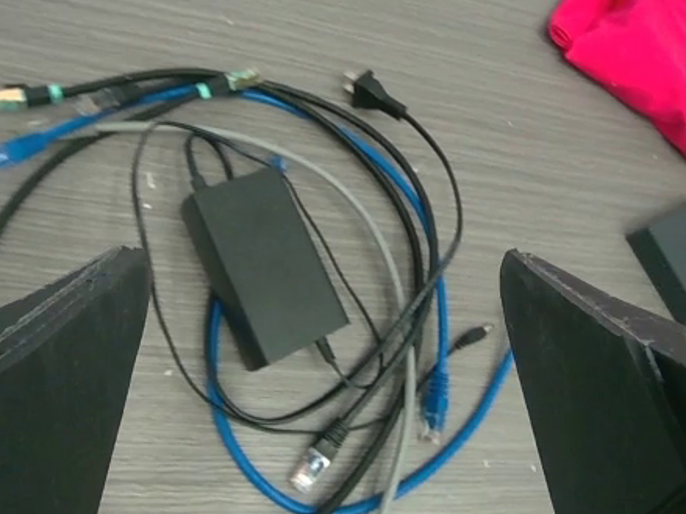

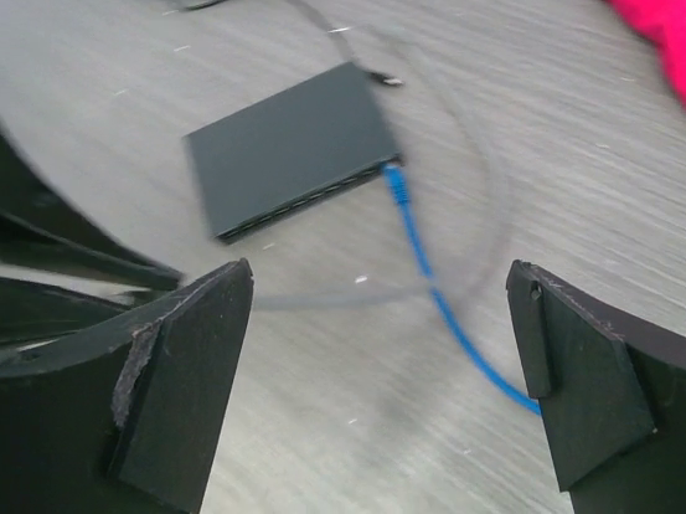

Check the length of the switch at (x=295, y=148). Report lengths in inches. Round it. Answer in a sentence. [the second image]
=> My estimate is 6 in.
